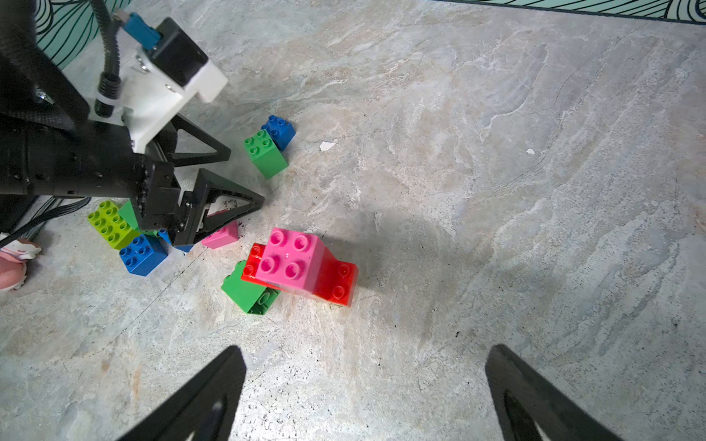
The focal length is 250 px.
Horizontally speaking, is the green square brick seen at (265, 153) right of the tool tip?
no
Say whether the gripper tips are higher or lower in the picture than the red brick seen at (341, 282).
lower
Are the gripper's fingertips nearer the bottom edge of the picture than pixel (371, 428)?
no
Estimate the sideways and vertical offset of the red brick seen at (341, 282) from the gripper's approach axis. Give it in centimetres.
1.6 cm to the left, 4.5 cm down
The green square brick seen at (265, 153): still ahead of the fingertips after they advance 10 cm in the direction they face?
yes
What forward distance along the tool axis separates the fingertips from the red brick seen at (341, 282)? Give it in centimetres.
9.6 cm
